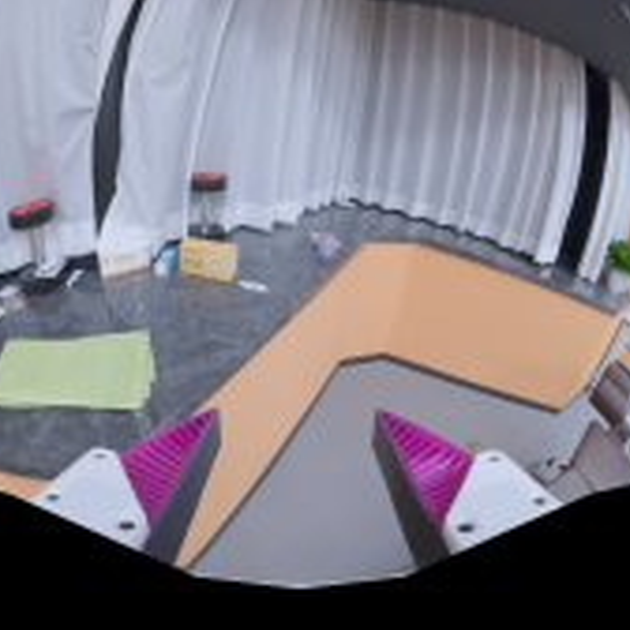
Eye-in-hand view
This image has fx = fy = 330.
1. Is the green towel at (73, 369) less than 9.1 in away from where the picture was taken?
No.
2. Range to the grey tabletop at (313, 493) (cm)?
From the viewpoint of this photo, the grey tabletop at (313, 493) is 128.2 cm away.
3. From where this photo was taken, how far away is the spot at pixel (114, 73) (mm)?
The spot at pixel (114, 73) has a depth from the camera of 604 mm.
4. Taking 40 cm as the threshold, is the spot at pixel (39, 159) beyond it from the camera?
Yes.
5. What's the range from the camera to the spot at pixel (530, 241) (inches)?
From where the picture was taken, the spot at pixel (530, 241) is about 71.1 in away.
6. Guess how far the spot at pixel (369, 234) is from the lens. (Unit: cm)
The spot at pixel (369, 234) has a depth from the camera of 159.7 cm.
